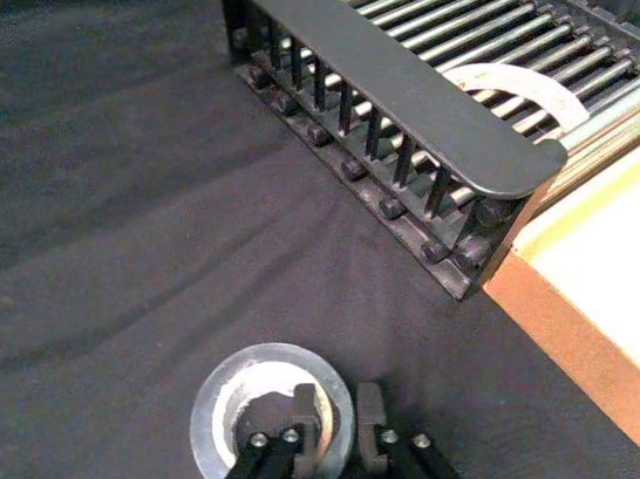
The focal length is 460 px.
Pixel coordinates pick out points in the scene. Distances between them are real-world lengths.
Pixel (102, 98) and pixel (366, 344) sit about 233mm from each other.
Comparing pixel (408, 248) and pixel (233, 131), the smaller distance from the camera belongs to pixel (408, 248).
From the lens, pixel (366, 344) is about 204mm away.
A string stretched from pixel (257, 77) to pixel (611, 206) would measure 218mm.
Comparing how far pixel (257, 77) and pixel (611, 206) are from the camera, the nearer is pixel (611, 206).
